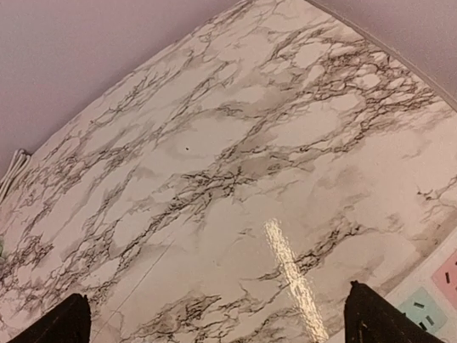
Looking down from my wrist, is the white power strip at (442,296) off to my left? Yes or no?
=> no
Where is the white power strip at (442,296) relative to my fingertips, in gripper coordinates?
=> right 15.7 cm, down 5.6 cm, forward 2.5 cm
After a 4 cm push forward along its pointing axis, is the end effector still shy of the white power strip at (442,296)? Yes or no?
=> no
